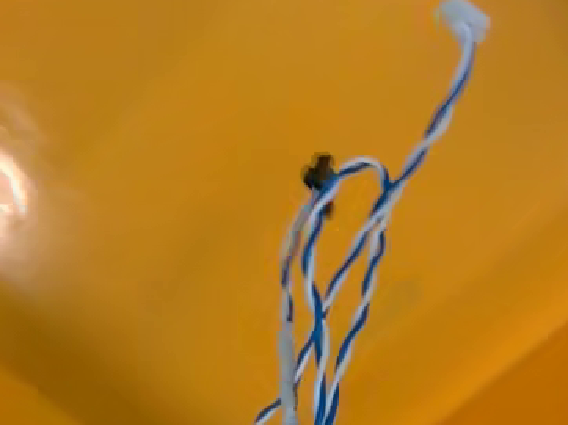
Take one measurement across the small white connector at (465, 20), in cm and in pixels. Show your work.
Physical size ≈ 2.0 cm
Opposite edges: (443, 3), (485, 35)
Apparent size = √((485 − 443)² + (35 − 3)²) = 53 px
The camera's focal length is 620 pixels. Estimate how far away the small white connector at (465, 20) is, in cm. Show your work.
Depth = focal length × physical size / apparent size = 620 × 2.0 / 53 = 23.4 cm
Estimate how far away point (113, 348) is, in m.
0.267
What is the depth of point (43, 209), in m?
0.241
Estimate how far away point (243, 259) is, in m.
0.256
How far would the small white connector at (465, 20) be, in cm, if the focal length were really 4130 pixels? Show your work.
Depth = focal length × physical size / apparent size = 4130 × 2.0 / 53 = 155.8 cm
